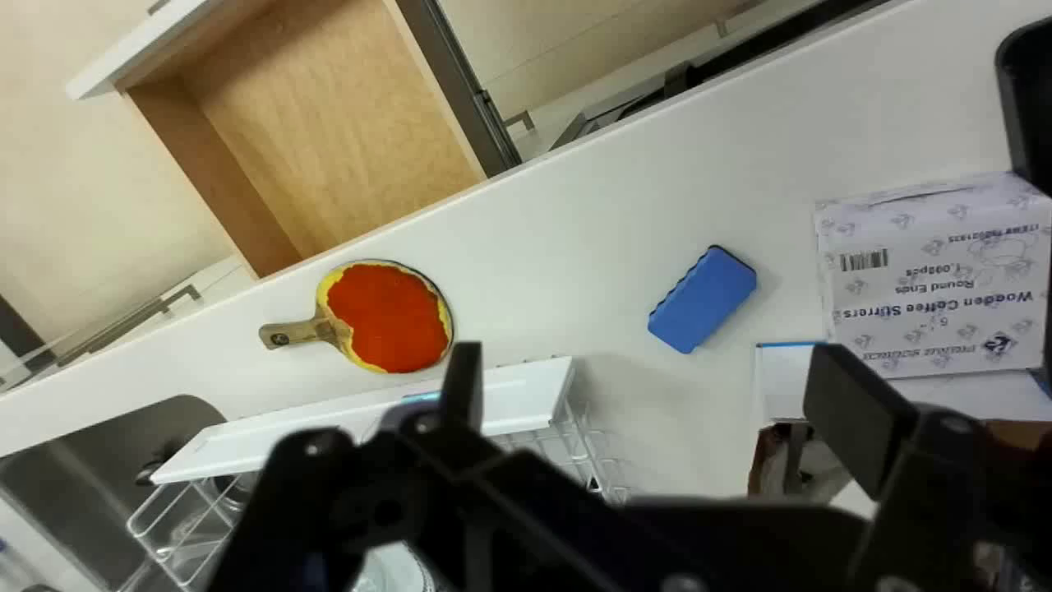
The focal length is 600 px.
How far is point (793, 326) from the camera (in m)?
0.547
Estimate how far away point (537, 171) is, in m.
0.532
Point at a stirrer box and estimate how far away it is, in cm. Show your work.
Location: (929, 279)
Opposite edges: (931, 183), (944, 374)
Span in pixels = sqrt((944 - 931)^2 + (374 - 183)^2) = 191 px
Actual span ≈ 14.7 cm
Distance = focal length * actual span / span in pixels = 600 * 14.7 / 191 = 46.2 cm
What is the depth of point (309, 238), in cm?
99.7
